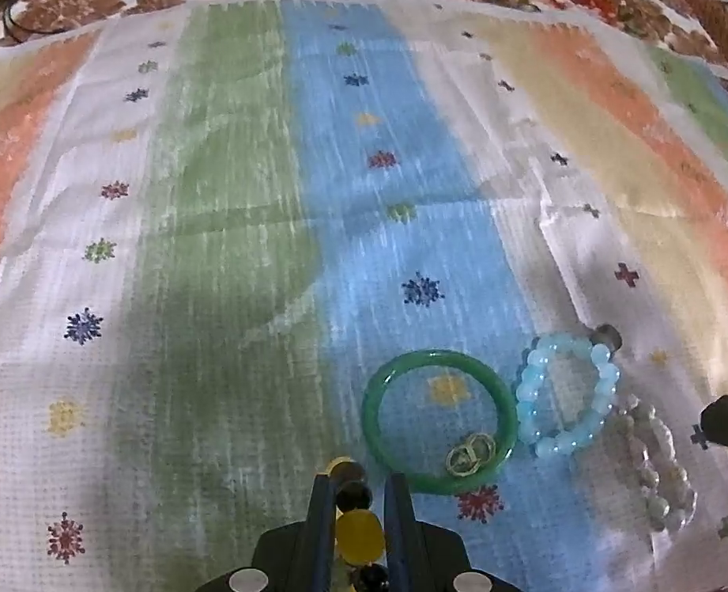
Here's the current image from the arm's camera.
Ranking the spot at pixel (358, 290) and the spot at pixel (145, 525) by depth, the farther comes out as the spot at pixel (358, 290).
Depth comparison of the spot at pixel (643, 495) and the spot at pixel (692, 89): the farther is the spot at pixel (692, 89).
distance from the spot at pixel (145, 525) to the spot at pixel (588, 168) is roughly 15 inches
The camera is separated from the spot at pixel (178, 209) by 12 inches.
